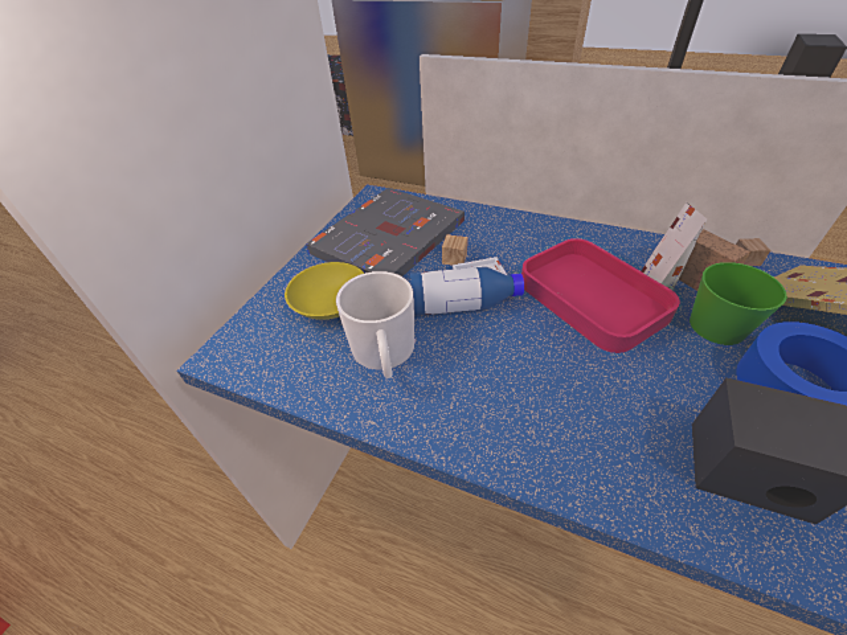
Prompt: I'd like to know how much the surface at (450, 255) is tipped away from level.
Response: 90 deg

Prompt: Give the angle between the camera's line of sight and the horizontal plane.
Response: 45 deg

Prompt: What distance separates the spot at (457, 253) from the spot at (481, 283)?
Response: 11.0cm

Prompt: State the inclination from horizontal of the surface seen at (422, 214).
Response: 0 deg

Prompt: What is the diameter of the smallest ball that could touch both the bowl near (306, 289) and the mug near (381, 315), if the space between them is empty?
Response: 1.6cm

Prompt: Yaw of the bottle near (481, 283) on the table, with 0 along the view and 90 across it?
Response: 88 deg

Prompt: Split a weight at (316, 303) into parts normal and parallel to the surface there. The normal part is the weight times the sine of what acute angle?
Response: 89 deg

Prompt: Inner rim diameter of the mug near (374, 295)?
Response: 8.2cm

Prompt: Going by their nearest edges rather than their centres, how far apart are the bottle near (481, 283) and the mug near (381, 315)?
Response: 1.1cm

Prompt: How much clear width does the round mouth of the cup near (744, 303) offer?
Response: 8.1cm

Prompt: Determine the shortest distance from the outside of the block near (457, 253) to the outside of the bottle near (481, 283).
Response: 5.7cm

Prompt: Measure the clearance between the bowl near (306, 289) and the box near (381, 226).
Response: 1.5cm

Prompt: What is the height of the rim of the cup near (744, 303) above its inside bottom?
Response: 6.5cm

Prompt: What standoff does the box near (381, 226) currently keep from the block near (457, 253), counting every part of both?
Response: 2.3cm

